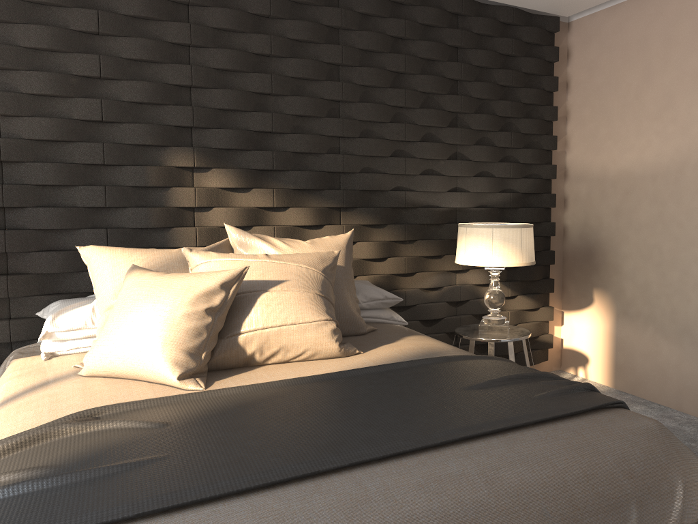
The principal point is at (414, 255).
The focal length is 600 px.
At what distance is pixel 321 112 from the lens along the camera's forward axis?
331 centimetres

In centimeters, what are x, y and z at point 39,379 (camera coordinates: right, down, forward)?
(-132, 43, 210)

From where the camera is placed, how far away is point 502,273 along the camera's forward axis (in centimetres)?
405

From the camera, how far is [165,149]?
2942 mm

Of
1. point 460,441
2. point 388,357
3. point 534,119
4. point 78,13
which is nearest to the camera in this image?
point 460,441

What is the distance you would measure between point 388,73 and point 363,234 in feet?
3.12

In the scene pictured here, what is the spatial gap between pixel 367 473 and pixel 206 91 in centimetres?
231

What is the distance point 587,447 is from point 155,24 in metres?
2.68

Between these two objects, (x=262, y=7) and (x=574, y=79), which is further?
(x=574, y=79)

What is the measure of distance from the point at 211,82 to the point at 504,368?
204 centimetres

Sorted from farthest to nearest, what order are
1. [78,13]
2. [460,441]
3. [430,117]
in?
[430,117]
[78,13]
[460,441]

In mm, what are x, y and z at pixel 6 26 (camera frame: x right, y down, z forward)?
(-1771, -996, 2602)

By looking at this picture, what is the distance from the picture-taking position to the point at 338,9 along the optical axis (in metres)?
3.30

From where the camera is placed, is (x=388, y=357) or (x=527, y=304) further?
(x=527, y=304)

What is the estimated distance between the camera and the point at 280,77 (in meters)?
3.17

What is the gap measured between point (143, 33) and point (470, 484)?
2.59m

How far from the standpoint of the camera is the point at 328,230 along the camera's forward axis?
133 inches

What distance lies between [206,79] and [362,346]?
1.59 meters

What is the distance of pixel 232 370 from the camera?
7.05ft

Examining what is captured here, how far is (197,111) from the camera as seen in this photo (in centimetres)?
298

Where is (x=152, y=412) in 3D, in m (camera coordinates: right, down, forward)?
(-0.73, 0.43, 1.66)

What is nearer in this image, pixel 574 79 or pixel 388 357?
pixel 388 357

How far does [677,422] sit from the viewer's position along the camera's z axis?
3.36 metres
